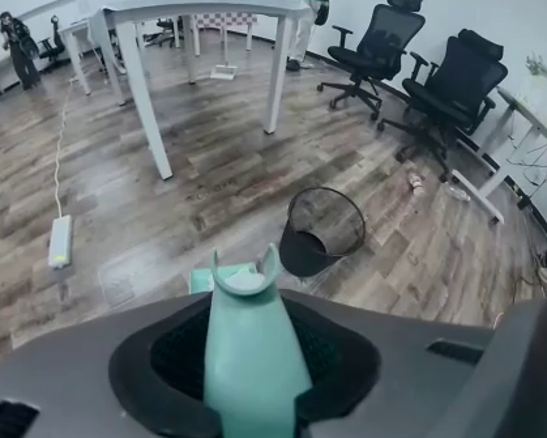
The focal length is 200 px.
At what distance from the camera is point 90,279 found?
0.552m

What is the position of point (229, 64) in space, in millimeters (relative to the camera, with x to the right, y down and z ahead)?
(-490, -1892, 1941)

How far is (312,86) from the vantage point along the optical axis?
1.799 m

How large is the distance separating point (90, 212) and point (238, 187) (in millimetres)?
728

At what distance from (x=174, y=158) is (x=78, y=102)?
1.609 m

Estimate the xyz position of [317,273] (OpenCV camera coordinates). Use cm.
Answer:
(17.2, 21.1, 76.0)

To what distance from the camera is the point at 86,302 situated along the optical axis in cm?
50.7

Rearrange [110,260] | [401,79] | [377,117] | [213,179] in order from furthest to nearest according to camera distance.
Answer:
1. [401,79]
2. [377,117]
3. [213,179]
4. [110,260]

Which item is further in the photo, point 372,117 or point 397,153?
point 372,117

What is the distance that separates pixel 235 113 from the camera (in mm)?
1295

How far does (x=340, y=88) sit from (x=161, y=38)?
12.674 feet

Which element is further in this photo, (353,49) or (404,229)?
(353,49)

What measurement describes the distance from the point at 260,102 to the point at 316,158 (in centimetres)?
75.6

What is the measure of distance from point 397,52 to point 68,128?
105.71 inches

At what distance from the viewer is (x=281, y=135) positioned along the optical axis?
3.952 feet

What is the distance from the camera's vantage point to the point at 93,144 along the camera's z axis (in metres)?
0.904

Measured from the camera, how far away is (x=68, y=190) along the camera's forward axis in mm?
705

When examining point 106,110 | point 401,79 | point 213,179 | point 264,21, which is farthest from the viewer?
point 264,21

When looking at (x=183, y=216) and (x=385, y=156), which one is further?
(x=385, y=156)

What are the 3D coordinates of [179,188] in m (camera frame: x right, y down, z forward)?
(-0.442, -0.137, 0.851)

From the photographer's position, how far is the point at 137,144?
96.5 centimetres

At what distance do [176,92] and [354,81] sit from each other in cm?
161.1

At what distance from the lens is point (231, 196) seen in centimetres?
87.9
